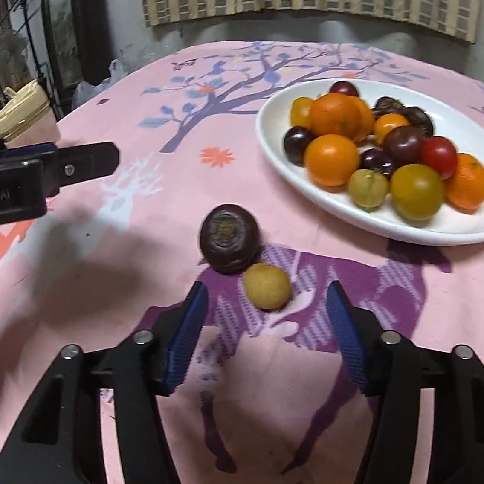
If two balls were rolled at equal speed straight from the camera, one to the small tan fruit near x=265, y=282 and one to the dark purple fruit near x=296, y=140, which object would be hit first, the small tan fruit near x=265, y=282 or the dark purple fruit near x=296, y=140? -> the small tan fruit
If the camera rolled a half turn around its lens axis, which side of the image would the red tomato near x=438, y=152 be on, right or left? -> left
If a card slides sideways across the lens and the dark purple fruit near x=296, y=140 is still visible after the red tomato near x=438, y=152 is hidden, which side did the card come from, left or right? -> right
